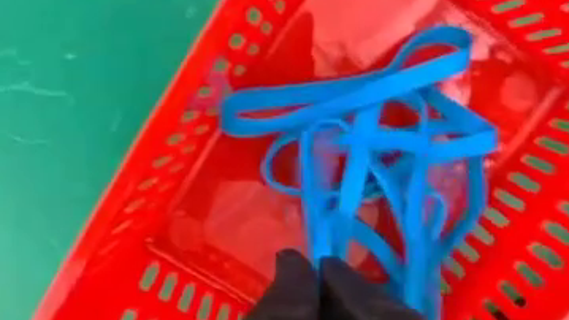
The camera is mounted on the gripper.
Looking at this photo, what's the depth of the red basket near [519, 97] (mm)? 168 millimeters
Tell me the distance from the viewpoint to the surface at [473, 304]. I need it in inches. 6 inches
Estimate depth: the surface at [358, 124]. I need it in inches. 6 inches
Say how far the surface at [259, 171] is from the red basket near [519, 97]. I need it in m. 0.09 meters
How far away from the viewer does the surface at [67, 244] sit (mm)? 182 millimeters
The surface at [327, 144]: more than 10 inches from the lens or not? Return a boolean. false
